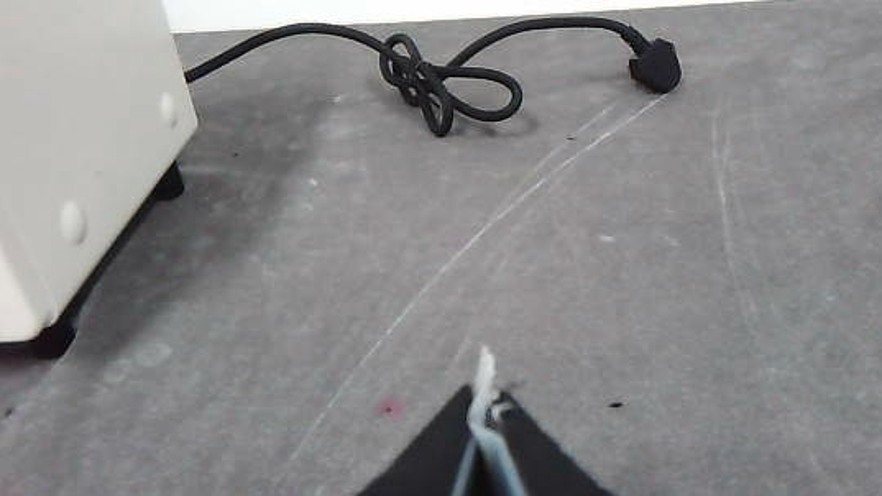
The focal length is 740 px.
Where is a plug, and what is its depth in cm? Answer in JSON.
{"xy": [656, 69], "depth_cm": 52.9}
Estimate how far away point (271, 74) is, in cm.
61.3
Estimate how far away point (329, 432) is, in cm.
28.3
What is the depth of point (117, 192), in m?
0.357
